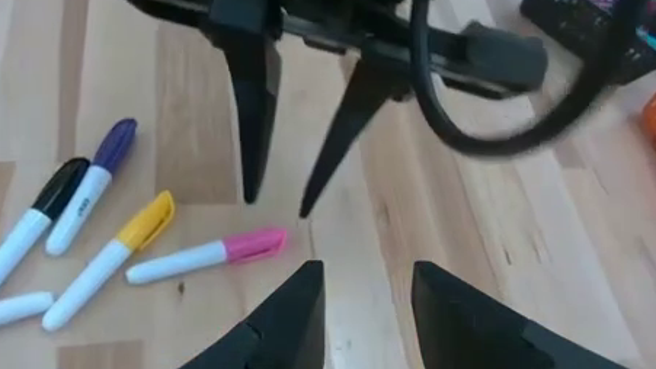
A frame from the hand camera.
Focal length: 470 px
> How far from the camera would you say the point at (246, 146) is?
0.209 meters
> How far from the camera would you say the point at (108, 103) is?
0.287 meters
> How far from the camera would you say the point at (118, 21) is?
0.321 meters
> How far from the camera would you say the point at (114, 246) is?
0.235 meters
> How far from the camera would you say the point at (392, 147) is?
0.340 meters
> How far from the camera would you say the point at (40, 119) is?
0.268 meters
